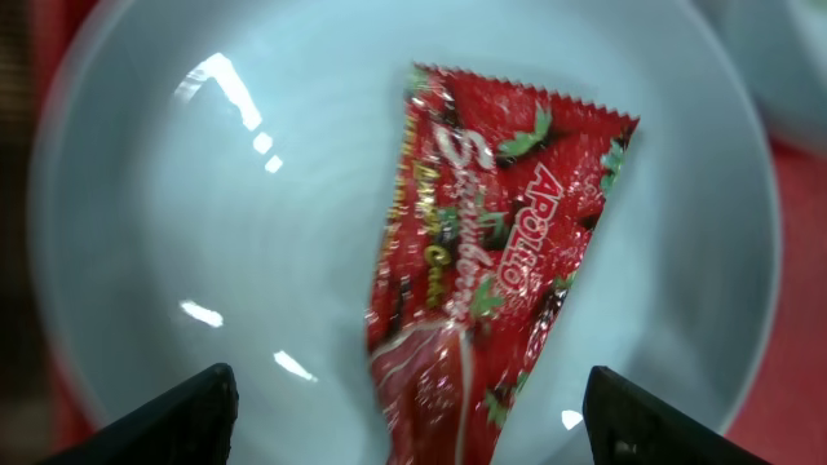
Operator: Fingertips to the red wrapper: how far in mm? Reply in plain English.
Robot: Around 60 mm, I'd say.
